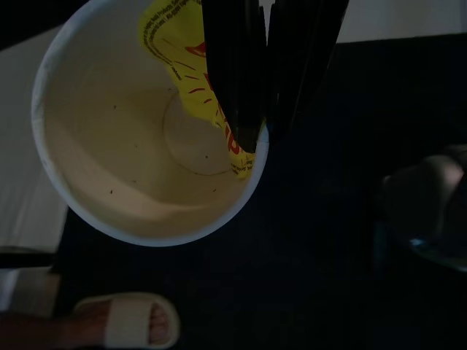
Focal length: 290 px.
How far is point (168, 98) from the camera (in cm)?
16.9
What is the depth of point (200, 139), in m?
0.173
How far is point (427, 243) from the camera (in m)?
0.226
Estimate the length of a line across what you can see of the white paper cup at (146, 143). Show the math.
Actual size ≈ 8.2 cm
Endpoints: (54, 40), (220, 226)
Size in pixels = √((220 - 54)² + (226 - 40)²) = 249 px
